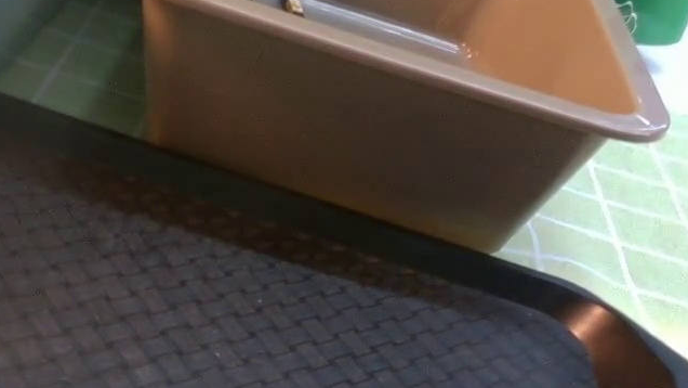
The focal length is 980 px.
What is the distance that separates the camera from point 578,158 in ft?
1.31

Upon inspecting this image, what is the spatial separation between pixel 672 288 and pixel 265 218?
20.3 cm

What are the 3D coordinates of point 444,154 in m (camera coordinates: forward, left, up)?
(0.405, -0.041, 0.016)

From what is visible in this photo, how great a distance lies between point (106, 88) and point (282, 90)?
120mm

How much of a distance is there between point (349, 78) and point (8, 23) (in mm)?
148

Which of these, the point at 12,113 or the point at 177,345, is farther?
the point at 12,113

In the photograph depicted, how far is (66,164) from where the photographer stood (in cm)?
39.9

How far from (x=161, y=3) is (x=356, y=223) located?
121 mm

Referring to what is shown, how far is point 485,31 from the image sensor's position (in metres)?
0.64

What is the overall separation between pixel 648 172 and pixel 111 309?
358mm

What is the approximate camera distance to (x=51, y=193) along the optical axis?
38.1 centimetres

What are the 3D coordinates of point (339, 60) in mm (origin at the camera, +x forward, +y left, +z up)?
(374, 2, 50)

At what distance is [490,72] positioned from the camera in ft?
1.98

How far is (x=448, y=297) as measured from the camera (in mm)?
409

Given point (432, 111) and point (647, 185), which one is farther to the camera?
point (647, 185)

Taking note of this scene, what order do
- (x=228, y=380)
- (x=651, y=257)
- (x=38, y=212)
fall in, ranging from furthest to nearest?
(x=651, y=257) > (x=38, y=212) > (x=228, y=380)

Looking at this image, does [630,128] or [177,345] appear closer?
[177,345]

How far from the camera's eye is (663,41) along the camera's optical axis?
0.71m

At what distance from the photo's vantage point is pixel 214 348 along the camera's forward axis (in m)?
0.34

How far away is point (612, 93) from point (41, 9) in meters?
0.26

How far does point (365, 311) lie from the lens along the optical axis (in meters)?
0.38

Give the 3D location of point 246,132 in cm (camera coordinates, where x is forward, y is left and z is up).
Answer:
(40.9, 4.1, 2.6)

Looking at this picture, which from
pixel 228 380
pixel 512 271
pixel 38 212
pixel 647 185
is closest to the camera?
pixel 228 380
